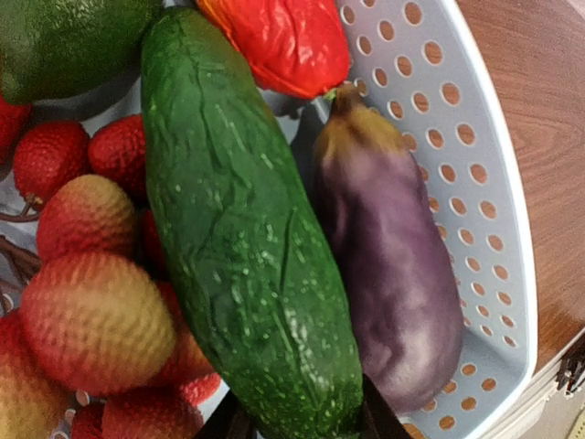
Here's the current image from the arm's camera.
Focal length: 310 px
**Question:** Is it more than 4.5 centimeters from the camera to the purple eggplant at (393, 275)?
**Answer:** Yes.

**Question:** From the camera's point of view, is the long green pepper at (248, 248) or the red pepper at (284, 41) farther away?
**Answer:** The red pepper.

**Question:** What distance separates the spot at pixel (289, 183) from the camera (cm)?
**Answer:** 6.5 centimeters.

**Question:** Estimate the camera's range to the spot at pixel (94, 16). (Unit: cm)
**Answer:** 6.2 centimeters.

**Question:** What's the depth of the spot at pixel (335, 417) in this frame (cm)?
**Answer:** 6.1 centimeters.

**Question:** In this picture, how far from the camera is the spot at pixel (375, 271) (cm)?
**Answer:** 10.3 centimeters.

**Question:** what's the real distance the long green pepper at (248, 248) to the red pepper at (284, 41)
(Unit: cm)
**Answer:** 7.5 centimeters.

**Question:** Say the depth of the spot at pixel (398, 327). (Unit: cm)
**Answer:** 10.3 centimeters.

